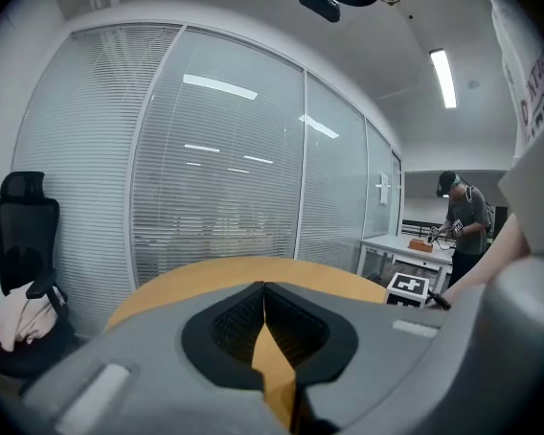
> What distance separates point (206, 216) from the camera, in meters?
0.775 metres
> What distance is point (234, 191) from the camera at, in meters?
0.839 metres
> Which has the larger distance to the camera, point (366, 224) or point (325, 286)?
Point (366, 224)
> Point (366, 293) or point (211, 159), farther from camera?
Point (211, 159)
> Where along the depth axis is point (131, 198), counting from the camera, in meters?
0.555 metres
